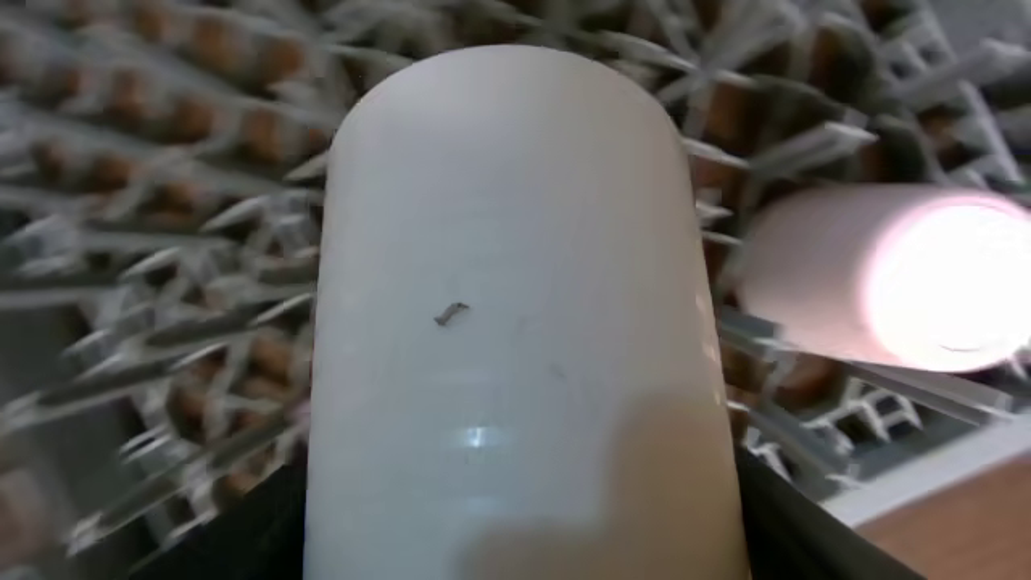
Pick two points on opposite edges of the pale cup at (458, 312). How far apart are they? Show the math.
True size ~ 6.2 cm
Edges: (318, 312), (711, 312)
Apparent size = 711 - 318 = 393 px
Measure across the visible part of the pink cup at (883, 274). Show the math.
True size ~ 6.1 cm
Edges: (878, 363), (889, 184)
Apparent size = sqrt((889 - 878)**2 + (363 - 184)**2) = 179 px
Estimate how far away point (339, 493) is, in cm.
7.0
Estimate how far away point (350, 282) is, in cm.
7.8
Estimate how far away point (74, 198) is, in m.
0.28
